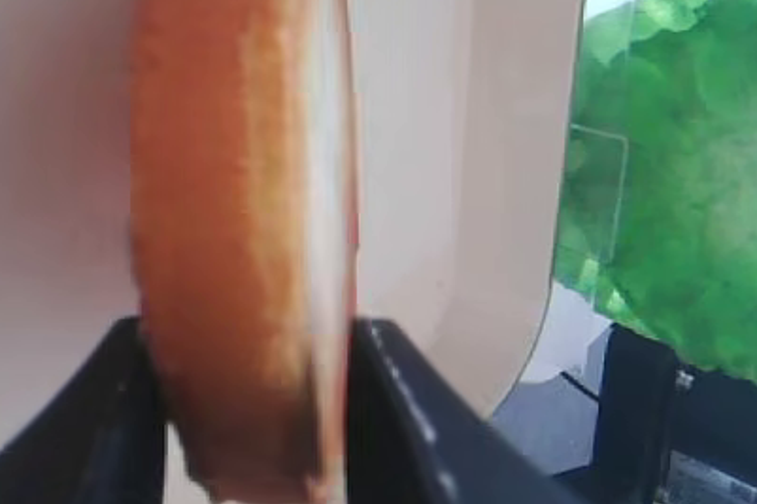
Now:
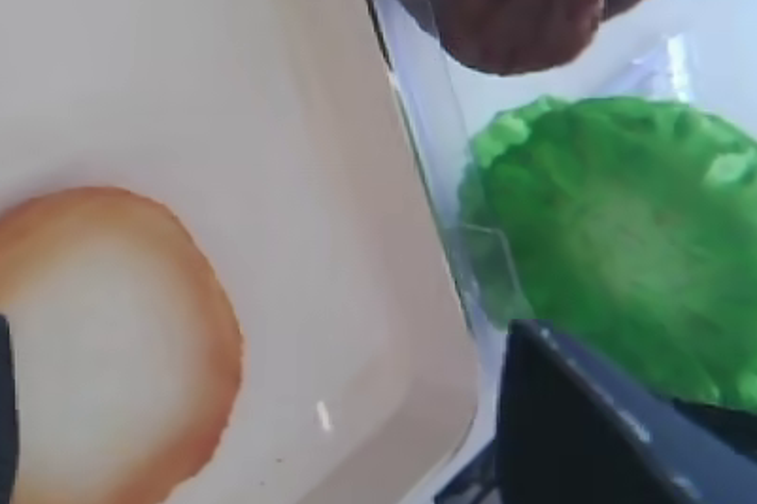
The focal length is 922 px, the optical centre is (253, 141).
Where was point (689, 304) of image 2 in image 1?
out of view
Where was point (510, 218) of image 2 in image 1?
[618, 128]
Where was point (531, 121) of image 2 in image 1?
[694, 6]
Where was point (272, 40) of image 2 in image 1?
out of view
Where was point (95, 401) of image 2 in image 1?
hidden
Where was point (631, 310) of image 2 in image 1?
[731, 267]
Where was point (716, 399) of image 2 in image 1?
out of view
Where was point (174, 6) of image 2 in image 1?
out of view
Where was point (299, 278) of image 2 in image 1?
[387, 142]
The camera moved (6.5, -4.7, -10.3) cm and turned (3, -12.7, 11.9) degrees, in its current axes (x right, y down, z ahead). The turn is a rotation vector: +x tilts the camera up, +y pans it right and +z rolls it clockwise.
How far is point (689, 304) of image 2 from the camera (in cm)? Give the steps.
Match in image 1: out of view, so can't triangulate
Estimated depth ≈ 31.9 cm
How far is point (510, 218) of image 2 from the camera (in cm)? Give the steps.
Match in image 1: (618, 128)
Lens distortion: small
Without the rotation = (618, 128) rotated by (-3, 12.7, -11.9) degrees = (872, 70)
Disparity in x = 872 - 510 = 362 px
Pixels from centre = 872 - 253 = 619 px
Depth = (focal length × move right - pixels from centre × move ahead) / disparity = (922 × 6.5 - 619 × (-10.3)) / 362 = (5993 - (-6375.7)) / 362 = 12368.7 / 362 = 34.2 cm
